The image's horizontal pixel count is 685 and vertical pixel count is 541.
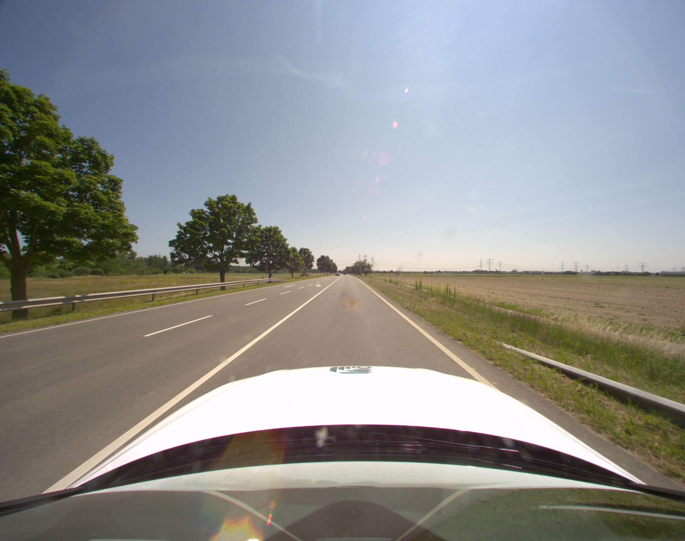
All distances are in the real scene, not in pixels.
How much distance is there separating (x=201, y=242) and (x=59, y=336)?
20242 millimetres

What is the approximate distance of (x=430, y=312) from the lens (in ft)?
29.3

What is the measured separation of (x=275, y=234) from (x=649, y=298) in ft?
148

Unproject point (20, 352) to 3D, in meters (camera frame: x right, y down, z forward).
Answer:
(-6.65, 1.68, 5.21)

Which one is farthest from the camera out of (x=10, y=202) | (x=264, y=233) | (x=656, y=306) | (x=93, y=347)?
(x=264, y=233)

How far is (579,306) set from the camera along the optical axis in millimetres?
19297

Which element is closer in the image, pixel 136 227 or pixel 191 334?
pixel 191 334

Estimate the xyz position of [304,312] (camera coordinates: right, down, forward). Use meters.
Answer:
(-1.59, 1.61, 9.52)

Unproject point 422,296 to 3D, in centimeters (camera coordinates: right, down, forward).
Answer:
(433, 158, 1476)

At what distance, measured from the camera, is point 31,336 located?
6605mm

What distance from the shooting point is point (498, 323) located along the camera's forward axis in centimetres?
729

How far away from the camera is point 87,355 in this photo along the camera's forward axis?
4831 mm

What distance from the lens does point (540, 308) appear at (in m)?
18.4

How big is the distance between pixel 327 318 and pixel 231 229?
20.8 m

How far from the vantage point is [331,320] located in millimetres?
7898

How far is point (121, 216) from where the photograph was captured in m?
11.3

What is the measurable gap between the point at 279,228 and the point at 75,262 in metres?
31.1

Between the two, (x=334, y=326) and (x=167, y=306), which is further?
(x=167, y=306)

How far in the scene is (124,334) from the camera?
6573 millimetres

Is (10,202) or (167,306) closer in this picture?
(10,202)

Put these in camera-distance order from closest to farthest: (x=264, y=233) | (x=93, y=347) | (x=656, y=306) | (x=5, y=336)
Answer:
(x=93, y=347), (x=5, y=336), (x=656, y=306), (x=264, y=233)

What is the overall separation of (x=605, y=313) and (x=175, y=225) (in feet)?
110

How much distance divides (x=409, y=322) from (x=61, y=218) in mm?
12218
